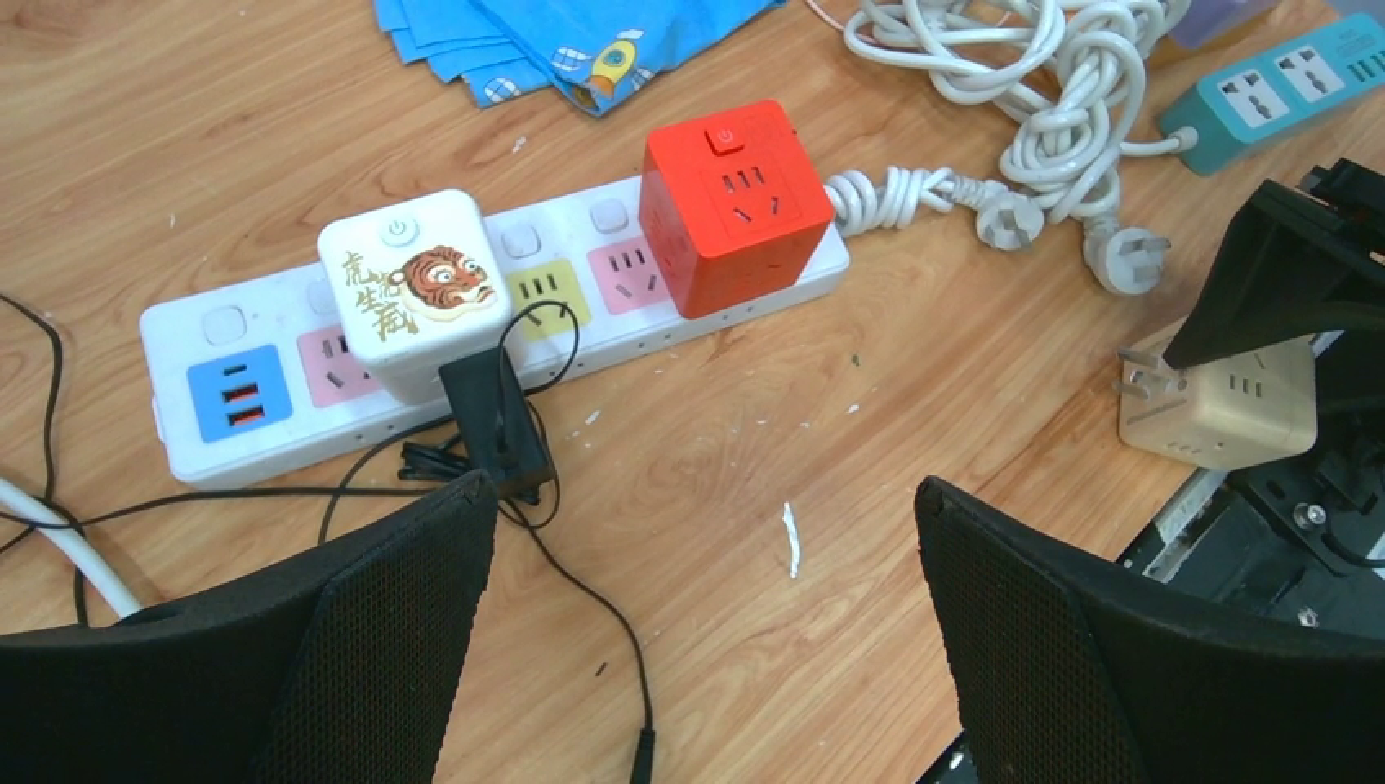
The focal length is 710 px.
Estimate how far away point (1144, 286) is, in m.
0.367
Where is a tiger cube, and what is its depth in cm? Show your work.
Position in the image: (420, 294)
Edge pixels: (394, 204), (441, 364)
Span in the image = sqrt((441 - 394)^2 + (364 - 204)^2) = 167 px
Actual span ≈ 5.8 cm
Depth = focal length * actual span / span in the image = 710 * 5.8 / 167 = 24.7 cm
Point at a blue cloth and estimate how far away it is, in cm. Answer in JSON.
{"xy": [608, 41], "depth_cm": 37.3}
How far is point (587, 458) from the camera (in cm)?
32.0
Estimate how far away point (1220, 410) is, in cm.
30.6
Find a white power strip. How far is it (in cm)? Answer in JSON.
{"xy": [569, 245], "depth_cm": 31.9}
